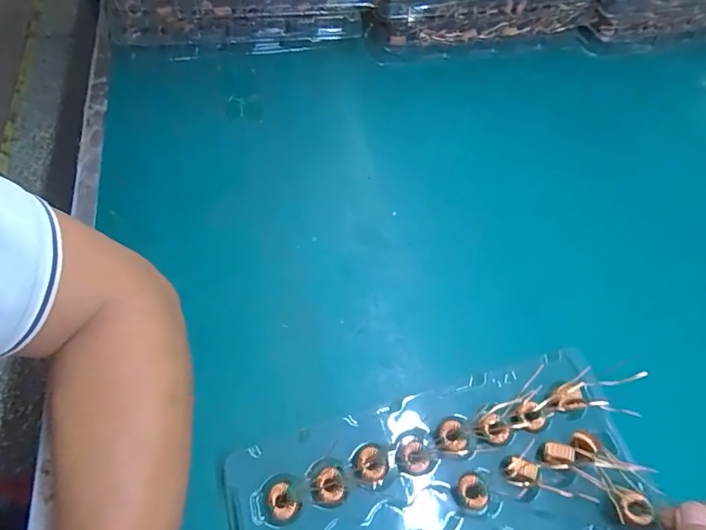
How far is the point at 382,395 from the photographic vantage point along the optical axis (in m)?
0.330

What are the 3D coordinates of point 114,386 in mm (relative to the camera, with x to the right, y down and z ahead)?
(-135, 68, 240)

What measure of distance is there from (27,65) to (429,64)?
1533mm

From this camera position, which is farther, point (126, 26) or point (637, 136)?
point (637, 136)

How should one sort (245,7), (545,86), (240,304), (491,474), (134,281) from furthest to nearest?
(545,86)
(245,7)
(240,304)
(491,474)
(134,281)

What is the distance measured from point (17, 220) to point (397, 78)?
0.441 metres

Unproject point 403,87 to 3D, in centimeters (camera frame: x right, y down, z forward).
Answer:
(6.3, -22.3, 53.5)

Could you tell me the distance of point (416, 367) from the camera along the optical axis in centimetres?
35.4

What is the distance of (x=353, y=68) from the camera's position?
53.7cm

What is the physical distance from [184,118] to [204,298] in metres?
0.233

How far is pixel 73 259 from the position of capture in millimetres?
249

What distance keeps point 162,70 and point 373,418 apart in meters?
0.453

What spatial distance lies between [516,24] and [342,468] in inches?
22.90

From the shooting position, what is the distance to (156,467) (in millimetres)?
240

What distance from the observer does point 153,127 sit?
1.594 ft

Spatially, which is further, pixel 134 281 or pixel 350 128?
pixel 350 128

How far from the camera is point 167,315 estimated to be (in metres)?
0.292

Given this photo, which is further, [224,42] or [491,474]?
[224,42]

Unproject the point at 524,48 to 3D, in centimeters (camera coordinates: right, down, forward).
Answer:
(23.2, -29.4, 57.6)

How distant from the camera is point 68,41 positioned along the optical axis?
162.4cm

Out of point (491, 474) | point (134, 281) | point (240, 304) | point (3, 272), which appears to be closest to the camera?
point (3, 272)

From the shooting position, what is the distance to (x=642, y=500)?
0.957ft

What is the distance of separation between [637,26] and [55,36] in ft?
6.261
